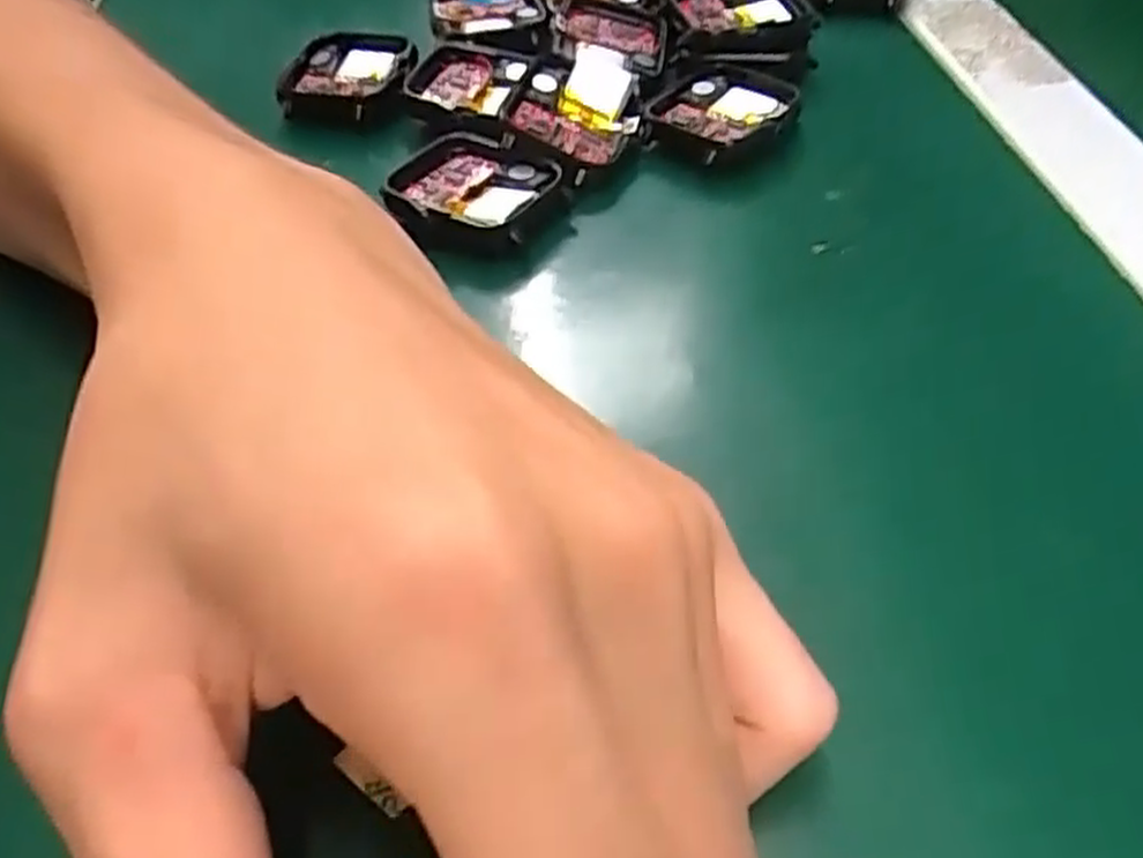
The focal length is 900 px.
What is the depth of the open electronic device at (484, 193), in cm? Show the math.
Edges: (381, 193), (565, 193)
True span ≈ 5.1 cm
Span in pixels = 565 - 381 = 184 px
Distance = focal length · true span / span in pixels = 900 · 5.1 / 184 = 24.9 cm
